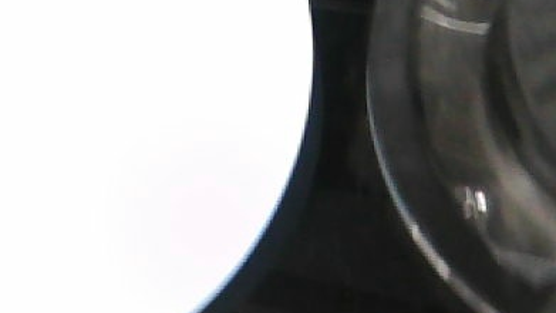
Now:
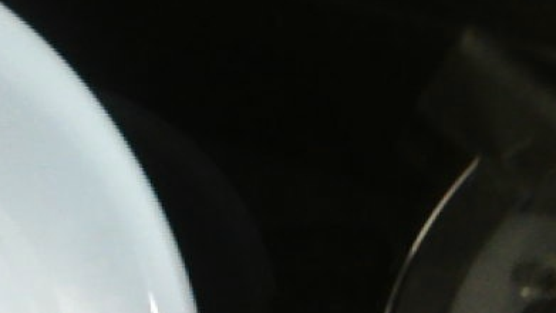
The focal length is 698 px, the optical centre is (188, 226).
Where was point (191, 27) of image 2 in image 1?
out of view
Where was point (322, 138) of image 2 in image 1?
out of view
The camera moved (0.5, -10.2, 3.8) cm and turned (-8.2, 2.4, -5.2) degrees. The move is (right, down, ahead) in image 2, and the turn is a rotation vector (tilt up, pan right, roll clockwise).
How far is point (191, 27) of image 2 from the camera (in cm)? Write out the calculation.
Match in image 1: out of view, so can't triangulate
Depth by eye: about 18.1 cm
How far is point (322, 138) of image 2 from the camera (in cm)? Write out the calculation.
Match in image 1: out of view, so can't triangulate
Depth by eye: about 17.6 cm
